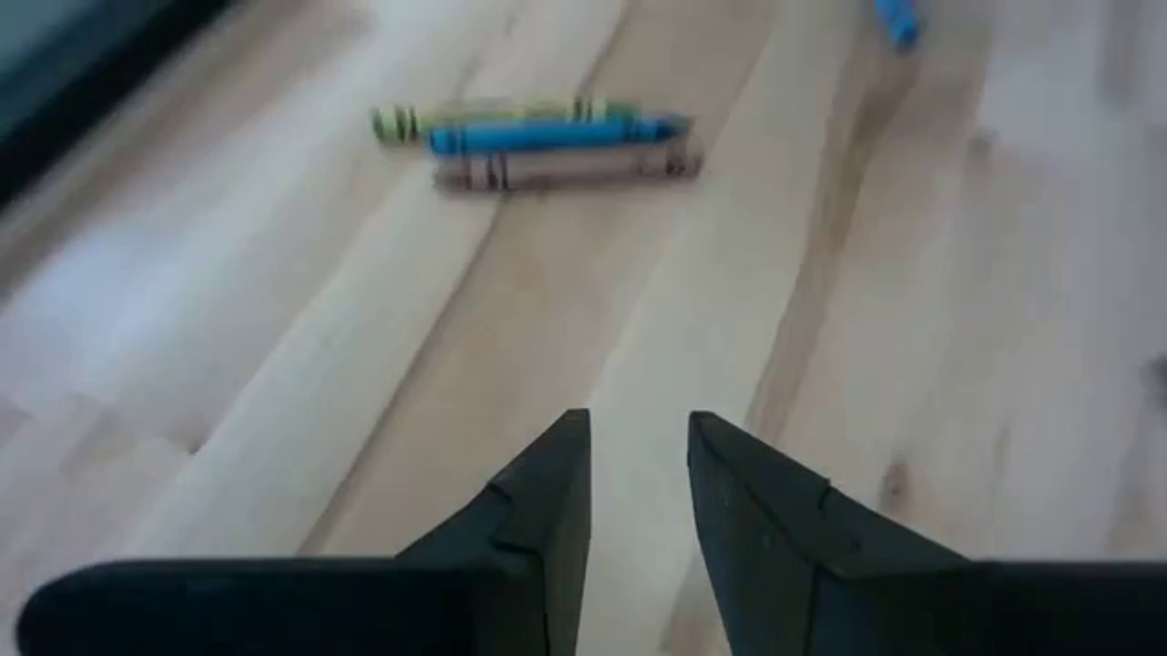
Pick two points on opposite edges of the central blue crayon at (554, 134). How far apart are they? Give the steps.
Real size ~ 9.0 cm
Opposite edges: (429, 141), (686, 127)
Size in the image = sqrt((686 - 429)**2 + (141 - 127)**2) = 257 px
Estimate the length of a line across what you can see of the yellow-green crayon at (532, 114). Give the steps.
Real size ~ 9.4 cm
Opposite edges: (372, 127), (638, 107)
Size in the image = sqrt((638 - 372)**2 + (127 - 107)**2) = 267 px
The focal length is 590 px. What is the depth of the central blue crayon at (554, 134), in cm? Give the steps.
Depth = focal length * real size / size in the image = 590 * 9.0 / 257 = 20.7 cm
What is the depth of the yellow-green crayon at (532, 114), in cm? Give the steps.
Depth = focal length * real size / size in the image = 590 * 9.4 / 267 = 20.8 cm
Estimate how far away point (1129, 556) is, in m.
0.17
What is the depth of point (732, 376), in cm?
18.1
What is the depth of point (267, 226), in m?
0.19
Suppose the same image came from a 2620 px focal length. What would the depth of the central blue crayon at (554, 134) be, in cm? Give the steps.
Depth = focal length * real size / size in the image = 2620 * 9.0 / 257 = 91.8 cm
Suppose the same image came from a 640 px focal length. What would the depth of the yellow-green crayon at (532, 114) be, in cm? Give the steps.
Depth = focal length * real size / size in the image = 640 * 9.4 / 267 = 22.5 cm
